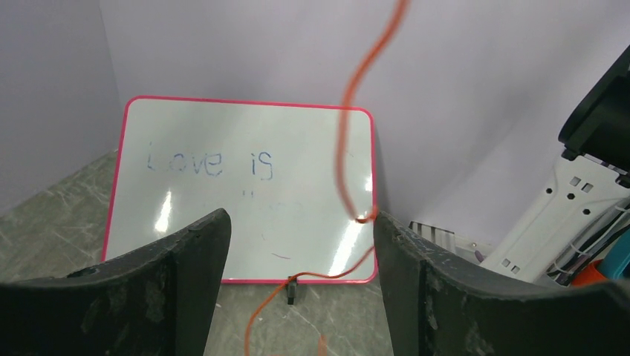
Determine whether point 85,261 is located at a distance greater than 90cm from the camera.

No.

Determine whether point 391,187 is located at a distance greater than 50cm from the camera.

Yes.

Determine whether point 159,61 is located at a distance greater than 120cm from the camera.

No.

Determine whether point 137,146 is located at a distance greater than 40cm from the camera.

Yes.

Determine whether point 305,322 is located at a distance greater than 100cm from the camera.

No.

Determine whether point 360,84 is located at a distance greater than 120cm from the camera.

No.

